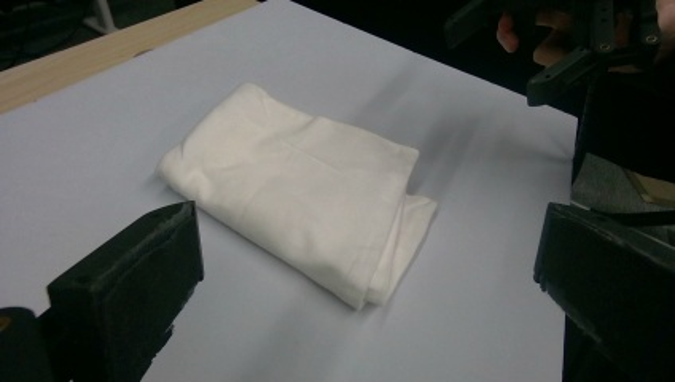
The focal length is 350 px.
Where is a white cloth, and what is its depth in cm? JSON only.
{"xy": [296, 177], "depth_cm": 29.0}
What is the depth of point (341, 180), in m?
0.294
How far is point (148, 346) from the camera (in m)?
0.067
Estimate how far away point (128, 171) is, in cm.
29.2
